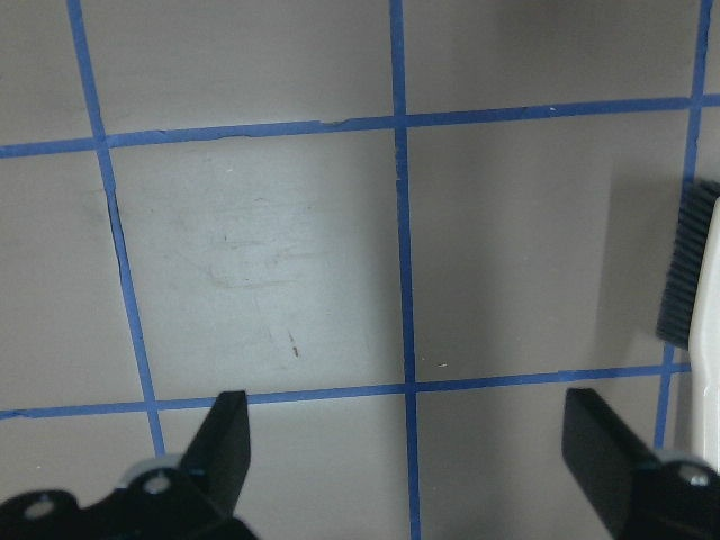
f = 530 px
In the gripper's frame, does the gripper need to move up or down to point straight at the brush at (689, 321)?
down
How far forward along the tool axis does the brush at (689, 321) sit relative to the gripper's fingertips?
approx. 31.0 centimeters
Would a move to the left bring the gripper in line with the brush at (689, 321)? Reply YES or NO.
NO
